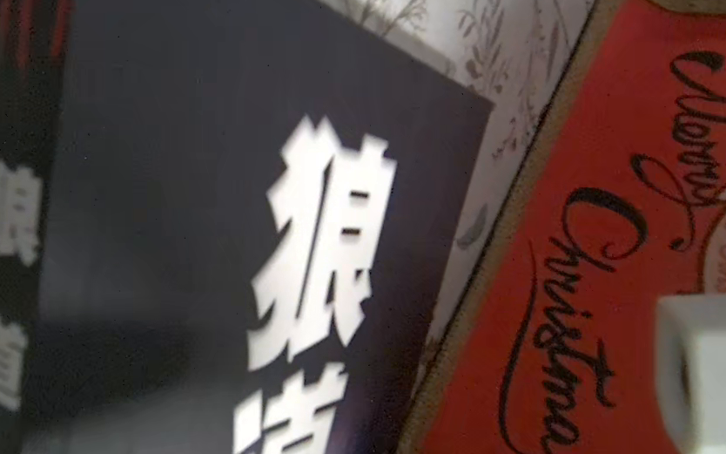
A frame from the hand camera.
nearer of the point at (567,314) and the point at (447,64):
The point at (447,64).
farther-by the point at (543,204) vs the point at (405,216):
130 mm.
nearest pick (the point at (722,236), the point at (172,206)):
The point at (172,206).
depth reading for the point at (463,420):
238 mm.
